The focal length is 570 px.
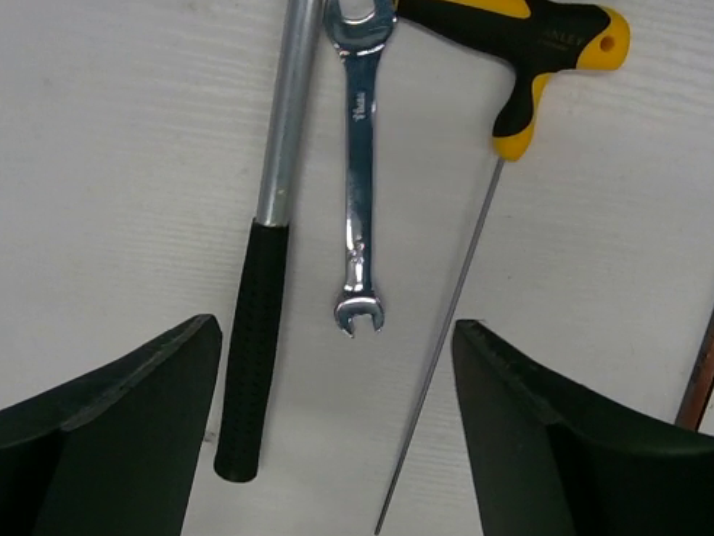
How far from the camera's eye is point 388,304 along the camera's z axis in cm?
23.4

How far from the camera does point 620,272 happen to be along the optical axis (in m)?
0.228

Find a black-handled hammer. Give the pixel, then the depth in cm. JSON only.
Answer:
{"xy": [259, 329], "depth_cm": 22.6}

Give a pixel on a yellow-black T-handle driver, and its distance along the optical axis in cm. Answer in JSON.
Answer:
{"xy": [523, 38], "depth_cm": 18.1}

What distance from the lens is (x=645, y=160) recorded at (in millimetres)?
209

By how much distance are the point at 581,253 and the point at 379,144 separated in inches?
3.60

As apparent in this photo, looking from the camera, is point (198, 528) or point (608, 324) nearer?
point (608, 324)

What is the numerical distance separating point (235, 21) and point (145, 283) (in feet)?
0.356

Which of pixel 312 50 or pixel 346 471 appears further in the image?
pixel 346 471

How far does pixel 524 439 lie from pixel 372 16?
5.91 inches

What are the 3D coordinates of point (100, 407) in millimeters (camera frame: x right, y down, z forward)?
(-39, 21, 85)

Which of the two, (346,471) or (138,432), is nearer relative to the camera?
(138,432)

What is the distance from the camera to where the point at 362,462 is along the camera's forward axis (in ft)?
0.881

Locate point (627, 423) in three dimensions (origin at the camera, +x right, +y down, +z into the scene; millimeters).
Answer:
(38, 22, 79)

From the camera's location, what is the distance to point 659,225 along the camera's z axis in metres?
0.219

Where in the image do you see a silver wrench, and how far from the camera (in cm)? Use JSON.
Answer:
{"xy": [360, 183], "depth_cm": 21.2}

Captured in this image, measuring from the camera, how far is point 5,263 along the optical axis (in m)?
0.227

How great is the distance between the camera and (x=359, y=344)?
0.242 metres

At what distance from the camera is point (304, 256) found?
0.739 ft

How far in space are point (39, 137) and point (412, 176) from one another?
0.138 meters
